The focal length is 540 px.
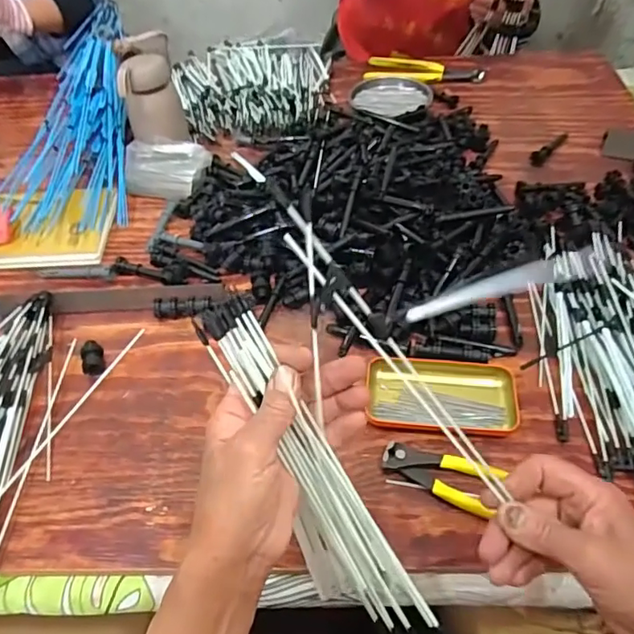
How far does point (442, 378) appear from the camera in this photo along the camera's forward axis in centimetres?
56.8

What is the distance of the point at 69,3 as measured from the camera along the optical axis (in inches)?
47.17

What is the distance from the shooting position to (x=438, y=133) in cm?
85.5

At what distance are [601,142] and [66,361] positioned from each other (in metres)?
0.821

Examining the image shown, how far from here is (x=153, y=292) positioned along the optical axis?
0.645 meters

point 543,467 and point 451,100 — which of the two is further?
point 451,100

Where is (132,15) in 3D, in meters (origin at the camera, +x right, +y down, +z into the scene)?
(-0.626, -1.016, 1.866)

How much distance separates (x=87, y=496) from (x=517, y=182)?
0.679m

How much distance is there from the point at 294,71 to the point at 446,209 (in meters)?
0.517

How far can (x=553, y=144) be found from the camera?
0.847 metres

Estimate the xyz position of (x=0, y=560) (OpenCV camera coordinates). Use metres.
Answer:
(-0.275, 0.212, 0.453)

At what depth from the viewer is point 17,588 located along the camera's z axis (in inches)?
18.08

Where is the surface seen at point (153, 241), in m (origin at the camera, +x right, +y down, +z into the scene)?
(-0.213, -0.097, 0.704)

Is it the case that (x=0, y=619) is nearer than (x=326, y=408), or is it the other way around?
(x=326, y=408)

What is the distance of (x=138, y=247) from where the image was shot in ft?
2.407

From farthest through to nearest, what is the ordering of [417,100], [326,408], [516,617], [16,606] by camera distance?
[417,100] > [516,617] > [16,606] > [326,408]

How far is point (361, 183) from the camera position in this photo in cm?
66.9

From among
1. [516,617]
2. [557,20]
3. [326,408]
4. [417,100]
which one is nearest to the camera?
[326,408]

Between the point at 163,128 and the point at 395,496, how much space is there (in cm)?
62.7

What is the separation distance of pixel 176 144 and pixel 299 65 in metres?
0.393

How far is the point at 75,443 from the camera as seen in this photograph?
52.8 cm

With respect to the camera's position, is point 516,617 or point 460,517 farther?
point 516,617

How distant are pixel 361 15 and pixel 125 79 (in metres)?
0.763
